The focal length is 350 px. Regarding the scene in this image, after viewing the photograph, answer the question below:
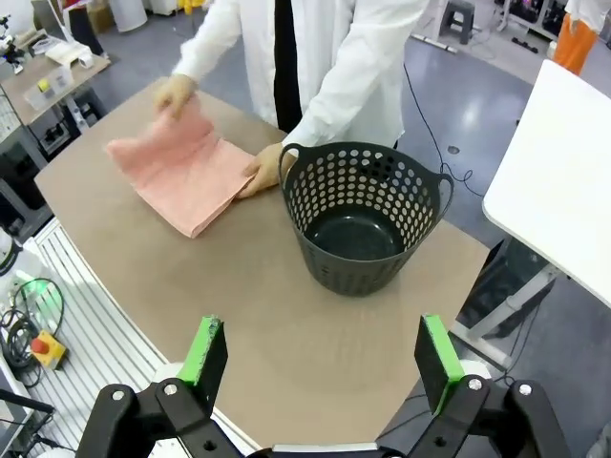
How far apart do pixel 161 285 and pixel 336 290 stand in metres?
0.359

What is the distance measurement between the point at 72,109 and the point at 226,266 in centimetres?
163.2

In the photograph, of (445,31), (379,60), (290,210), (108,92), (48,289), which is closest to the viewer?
(290,210)

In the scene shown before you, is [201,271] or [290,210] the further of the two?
[201,271]

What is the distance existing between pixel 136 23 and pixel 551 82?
4315 millimetres

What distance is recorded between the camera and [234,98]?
2377 mm

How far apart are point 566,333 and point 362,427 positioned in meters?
1.545

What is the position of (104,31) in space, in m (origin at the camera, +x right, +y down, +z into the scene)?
(-2.810, -2.789, 3.556)

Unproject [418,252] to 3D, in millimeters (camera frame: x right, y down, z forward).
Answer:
(229, 39, 692)

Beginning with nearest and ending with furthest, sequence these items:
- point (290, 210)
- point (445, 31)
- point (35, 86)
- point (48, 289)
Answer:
point (290, 210) < point (48, 289) < point (35, 86) < point (445, 31)

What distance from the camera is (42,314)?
2.514 feet

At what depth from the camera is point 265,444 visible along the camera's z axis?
502 mm

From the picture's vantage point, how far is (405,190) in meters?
0.614

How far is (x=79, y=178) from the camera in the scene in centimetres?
84.4

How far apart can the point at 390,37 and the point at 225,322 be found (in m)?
0.620

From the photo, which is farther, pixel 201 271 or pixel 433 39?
pixel 433 39

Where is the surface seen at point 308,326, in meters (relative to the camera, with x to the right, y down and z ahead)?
(0.000, 0.172, 0.618)

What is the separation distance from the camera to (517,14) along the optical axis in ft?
10.951

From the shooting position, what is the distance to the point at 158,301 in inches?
25.55

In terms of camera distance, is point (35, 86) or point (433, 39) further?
point (433, 39)

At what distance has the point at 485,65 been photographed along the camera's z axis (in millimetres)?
2678

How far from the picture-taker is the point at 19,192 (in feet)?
5.553

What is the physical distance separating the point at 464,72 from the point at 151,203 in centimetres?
285.9
